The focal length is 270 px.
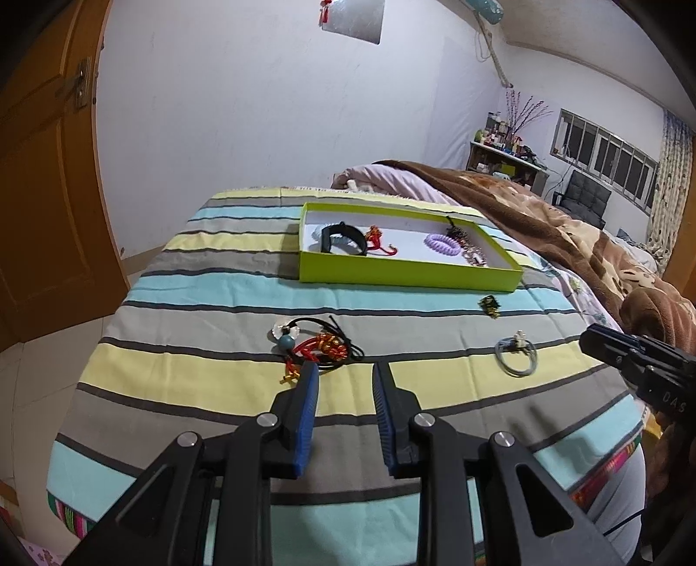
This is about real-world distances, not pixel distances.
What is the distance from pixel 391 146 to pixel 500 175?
3.816ft

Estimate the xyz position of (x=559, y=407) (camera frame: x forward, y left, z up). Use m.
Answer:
(0.169, -0.195, -0.097)

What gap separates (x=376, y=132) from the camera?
4.664ft

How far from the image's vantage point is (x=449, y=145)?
1.846m

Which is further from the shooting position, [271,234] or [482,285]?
[271,234]

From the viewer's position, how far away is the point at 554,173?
5.634ft

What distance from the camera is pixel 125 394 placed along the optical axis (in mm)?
137

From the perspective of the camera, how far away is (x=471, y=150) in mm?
2023

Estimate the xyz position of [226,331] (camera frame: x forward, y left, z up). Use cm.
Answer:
(20.3, 9.6, -2.6)

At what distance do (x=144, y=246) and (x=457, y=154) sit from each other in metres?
2.438

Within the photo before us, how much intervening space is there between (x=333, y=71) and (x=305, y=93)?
21.3 cm

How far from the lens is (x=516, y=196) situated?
106.1cm

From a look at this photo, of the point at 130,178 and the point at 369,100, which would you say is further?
the point at 369,100

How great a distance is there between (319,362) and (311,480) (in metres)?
0.086

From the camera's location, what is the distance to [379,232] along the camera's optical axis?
1.178 feet

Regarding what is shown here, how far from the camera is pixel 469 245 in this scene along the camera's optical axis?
37.6 centimetres

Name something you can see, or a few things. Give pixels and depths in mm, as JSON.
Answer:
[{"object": "red-and-gold corded charm", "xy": [324, 346], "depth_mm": 195}]
